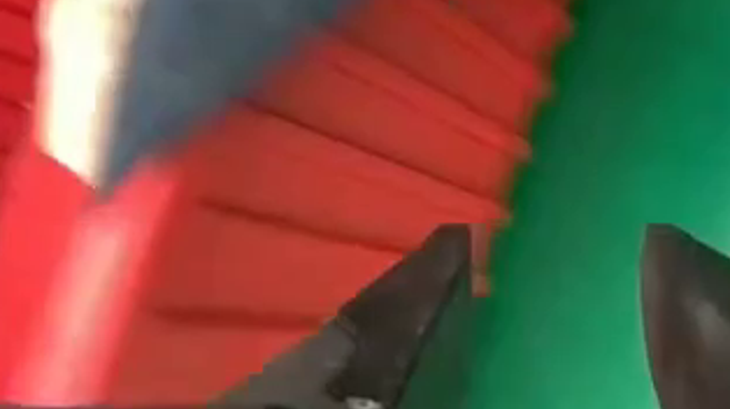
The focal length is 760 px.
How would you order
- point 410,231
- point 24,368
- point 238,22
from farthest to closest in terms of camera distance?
point 24,368, point 410,231, point 238,22

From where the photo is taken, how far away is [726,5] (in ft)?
1.000

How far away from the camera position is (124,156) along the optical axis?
21.3cm

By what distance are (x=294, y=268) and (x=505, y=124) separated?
121mm

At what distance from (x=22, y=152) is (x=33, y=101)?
0.037m

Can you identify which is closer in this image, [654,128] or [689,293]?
[689,293]

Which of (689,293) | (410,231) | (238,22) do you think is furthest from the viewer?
(410,231)

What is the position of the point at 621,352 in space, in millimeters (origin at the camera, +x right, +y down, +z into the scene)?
(108, 63, 312)

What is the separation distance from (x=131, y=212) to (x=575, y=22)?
23.5 cm

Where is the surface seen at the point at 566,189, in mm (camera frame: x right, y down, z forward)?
(93, -7, 342)

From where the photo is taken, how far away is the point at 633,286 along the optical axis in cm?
31.2

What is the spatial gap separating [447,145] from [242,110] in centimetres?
10.1

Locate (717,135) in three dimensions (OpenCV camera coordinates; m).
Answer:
(0.148, -0.028, 0.298)

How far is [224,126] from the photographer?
0.710 ft

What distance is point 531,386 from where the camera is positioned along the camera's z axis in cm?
33.7

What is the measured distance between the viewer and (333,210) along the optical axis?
25.9 centimetres

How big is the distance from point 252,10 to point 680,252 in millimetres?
144

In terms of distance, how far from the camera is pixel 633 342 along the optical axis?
1.012ft

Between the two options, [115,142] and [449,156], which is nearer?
[115,142]

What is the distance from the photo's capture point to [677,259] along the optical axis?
9.2 cm

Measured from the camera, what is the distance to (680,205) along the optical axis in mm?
304

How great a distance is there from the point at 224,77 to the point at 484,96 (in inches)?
5.19

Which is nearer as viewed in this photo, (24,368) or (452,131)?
(452,131)
